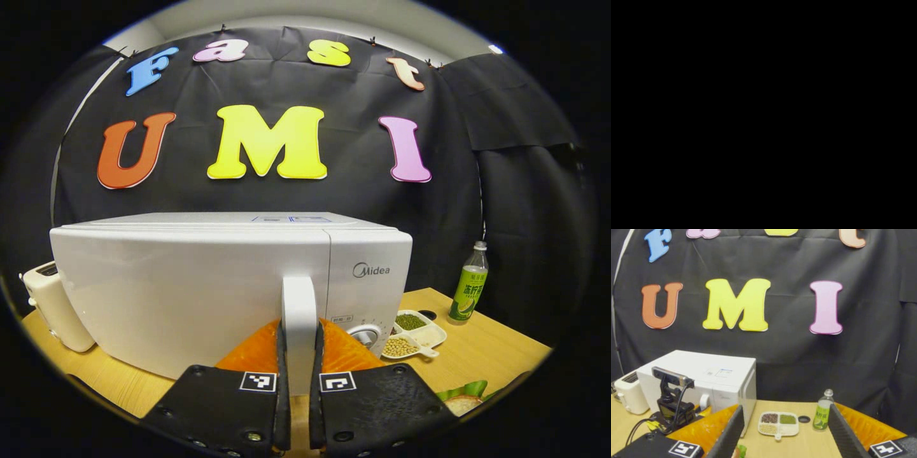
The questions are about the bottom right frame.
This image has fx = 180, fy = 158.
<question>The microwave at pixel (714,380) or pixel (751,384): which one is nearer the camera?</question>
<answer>The microwave at pixel (714,380), I think.</answer>
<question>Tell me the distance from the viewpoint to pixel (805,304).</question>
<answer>The depth is 801 mm.</answer>
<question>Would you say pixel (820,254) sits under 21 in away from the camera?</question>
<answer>no</answer>
